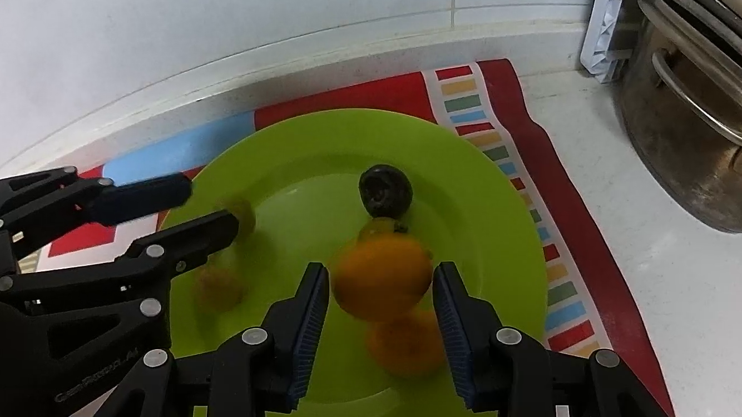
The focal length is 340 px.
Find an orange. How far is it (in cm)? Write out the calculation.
Location: (382, 274)
Edge pixels: (335, 299), (428, 257)
Size in pixels = √((428 − 335)² + (299 − 257)²) = 102 px
Actual size ≈ 3.5 cm
Depth = focal length × actual size ÷ size in pixels = 340 × 3.5 ÷ 102 = 11.7 cm
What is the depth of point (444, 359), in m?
0.129
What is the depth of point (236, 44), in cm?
21.8
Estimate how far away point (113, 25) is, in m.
0.172
